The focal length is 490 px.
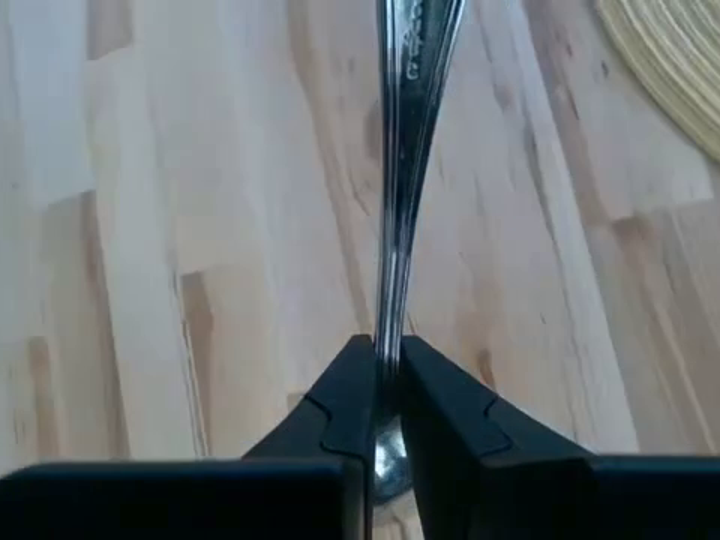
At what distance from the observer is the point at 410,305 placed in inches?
7.65

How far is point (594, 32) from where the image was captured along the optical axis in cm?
18.2

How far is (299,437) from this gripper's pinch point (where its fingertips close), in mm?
49

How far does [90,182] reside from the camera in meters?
0.244

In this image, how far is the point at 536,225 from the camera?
18.3 centimetres

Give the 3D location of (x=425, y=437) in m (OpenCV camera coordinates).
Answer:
(0.011, 0.027, 0.079)

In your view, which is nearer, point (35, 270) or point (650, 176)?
point (650, 176)

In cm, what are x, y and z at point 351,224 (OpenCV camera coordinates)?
(-0.4, -1.9, 20.3)

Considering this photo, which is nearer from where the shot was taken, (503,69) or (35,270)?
(503,69)

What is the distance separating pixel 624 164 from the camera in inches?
6.95

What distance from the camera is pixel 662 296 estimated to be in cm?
17.1

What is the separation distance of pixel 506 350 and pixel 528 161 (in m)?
0.072

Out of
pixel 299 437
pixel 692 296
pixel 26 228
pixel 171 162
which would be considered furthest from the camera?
pixel 26 228

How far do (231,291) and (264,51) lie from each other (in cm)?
11.0

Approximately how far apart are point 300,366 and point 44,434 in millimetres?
147

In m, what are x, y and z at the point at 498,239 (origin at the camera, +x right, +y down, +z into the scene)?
(0.052, -0.012, 0.187)

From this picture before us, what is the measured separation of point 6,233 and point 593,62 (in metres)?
0.294

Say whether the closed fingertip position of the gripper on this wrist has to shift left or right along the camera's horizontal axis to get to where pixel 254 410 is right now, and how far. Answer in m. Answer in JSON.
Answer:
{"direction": "left", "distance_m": 0.053}

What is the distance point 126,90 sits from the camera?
0.241 metres

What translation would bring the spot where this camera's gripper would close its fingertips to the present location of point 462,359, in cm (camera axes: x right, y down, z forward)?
(3.2, 1.6, 7.8)

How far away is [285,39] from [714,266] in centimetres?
19.1

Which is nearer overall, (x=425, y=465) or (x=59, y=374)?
(x=425, y=465)

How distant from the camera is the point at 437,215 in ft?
0.636

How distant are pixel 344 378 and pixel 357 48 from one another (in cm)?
16.9

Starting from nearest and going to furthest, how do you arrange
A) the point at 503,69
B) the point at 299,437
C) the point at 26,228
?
the point at 299,437 → the point at 503,69 → the point at 26,228

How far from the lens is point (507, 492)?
5.1 cm

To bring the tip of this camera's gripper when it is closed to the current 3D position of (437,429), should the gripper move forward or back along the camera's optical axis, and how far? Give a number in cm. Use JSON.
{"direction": "back", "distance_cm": 3.6}
